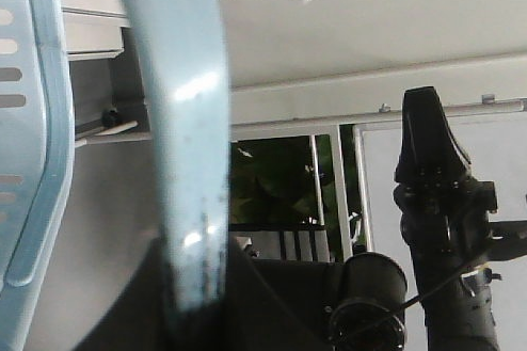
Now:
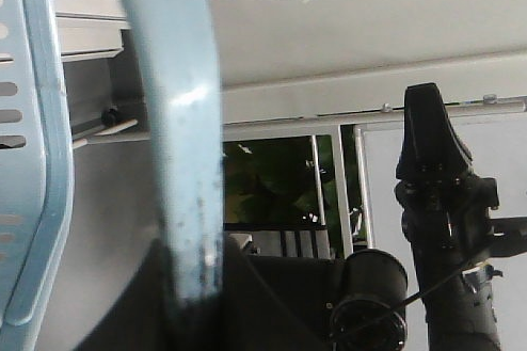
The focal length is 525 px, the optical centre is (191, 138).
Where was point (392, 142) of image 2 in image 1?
[390, 143]
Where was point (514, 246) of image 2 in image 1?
moved
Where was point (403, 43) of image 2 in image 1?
[402, 45]
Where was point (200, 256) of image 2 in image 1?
moved
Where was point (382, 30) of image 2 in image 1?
[381, 32]
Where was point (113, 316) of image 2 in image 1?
on the gripper
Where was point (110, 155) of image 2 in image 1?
[110, 156]
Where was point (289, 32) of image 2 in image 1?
[289, 34]
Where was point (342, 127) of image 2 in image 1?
[342, 127]
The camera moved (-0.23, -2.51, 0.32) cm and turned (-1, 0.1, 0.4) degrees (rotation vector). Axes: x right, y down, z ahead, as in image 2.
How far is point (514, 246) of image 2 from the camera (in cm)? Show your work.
In image 1: it moved, so can't triangulate
Depth by eye: about 39.8 cm
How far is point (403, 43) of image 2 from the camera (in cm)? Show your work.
In image 1: (402, 45)
Lens distortion: small
With the camera's turn undone = (402, 45) rotated by (1, -0.1, -0.4) degrees = (401, 34)
Disparity in y = 34 - 43 = -9 px, too small to triangulate
Depth by eye: about 135.4 cm
